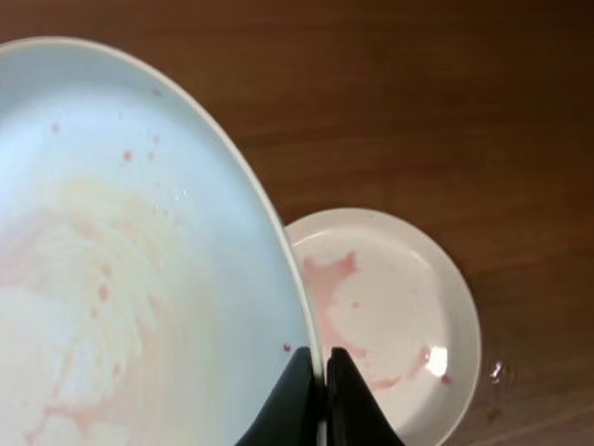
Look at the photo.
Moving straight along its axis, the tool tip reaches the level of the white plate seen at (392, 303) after 20 centimetres.
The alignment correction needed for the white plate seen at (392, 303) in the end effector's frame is 5 centimetres to the right and 13 centimetres down.
